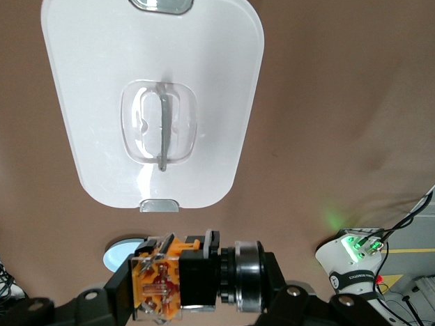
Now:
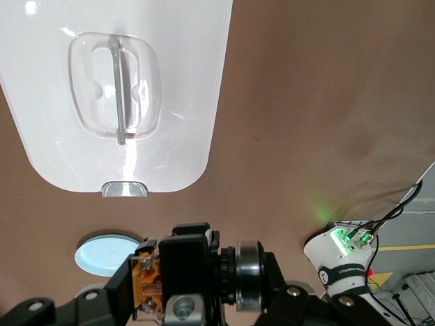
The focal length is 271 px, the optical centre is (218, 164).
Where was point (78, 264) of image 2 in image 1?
[105, 263]
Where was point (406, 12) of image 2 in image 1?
[418, 43]
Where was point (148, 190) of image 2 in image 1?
[180, 206]
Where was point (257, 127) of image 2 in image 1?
[275, 144]
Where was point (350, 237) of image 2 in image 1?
[361, 245]
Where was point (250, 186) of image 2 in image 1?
[267, 196]
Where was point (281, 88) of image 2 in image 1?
[299, 110]
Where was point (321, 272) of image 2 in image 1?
[332, 277]
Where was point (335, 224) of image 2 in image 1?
[346, 231]
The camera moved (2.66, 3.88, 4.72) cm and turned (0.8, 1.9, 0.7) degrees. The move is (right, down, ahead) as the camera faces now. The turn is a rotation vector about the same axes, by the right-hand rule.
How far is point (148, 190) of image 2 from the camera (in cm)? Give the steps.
In image 1: (180, 206)
Lens distortion: small
Without the rotation = (180, 206) rotated by (-0.8, -1.9, -0.7) degrees = (171, 211)
Shift in x = 171 - 148 = 23 px
Pixels from centre = 171 - 218 = -47 px
Depth = (focal length · move right - pixels from centre · move ahead) / shift = (271 · 2.66 - (-47) · 4.72) / 23 = (720.86 - (-221.84)) / 23 = 942.7 / 23 = 41.0 cm
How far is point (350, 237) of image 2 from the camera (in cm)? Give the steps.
In image 1: (361, 245)
Lens distortion: small
Without the rotation = (361, 245) rotated by (-0.8, -1.9, -0.7) degrees = (351, 246)
Shift in y = 246 - 237 = 9 px, too small to triangulate
Depth by eye ≈ 78.9 cm
